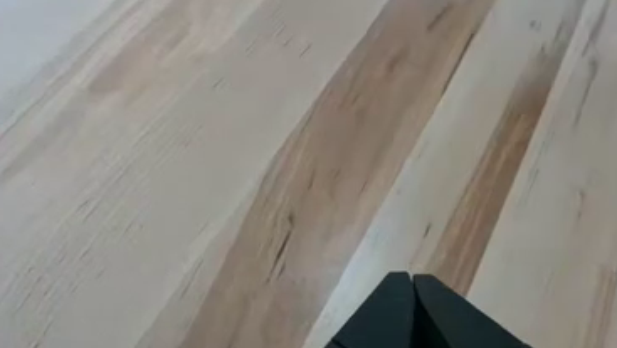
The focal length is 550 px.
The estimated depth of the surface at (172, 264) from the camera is 18.5 centimeters.
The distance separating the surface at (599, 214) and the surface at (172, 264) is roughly 17.8 centimeters.
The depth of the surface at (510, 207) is 21.9 centimeters.
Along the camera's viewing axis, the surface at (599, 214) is 22.6 centimeters out.
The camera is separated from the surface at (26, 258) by 17.8 centimeters.
